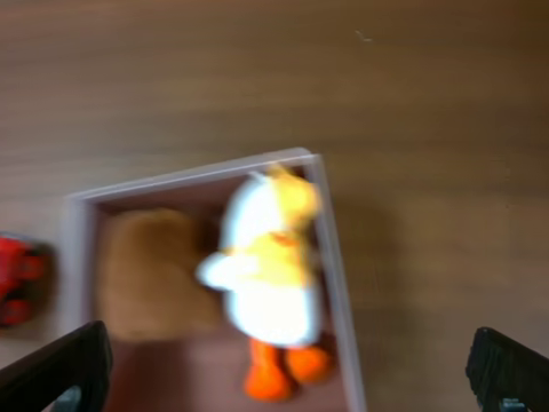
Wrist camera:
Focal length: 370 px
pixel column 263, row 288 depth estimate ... 27 centimetres.
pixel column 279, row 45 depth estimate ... 43 centimetres.
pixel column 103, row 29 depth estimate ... 48 centimetres.
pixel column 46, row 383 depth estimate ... 7 centimetres.
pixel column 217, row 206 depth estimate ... 34 centimetres.
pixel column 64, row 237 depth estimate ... 39 centimetres.
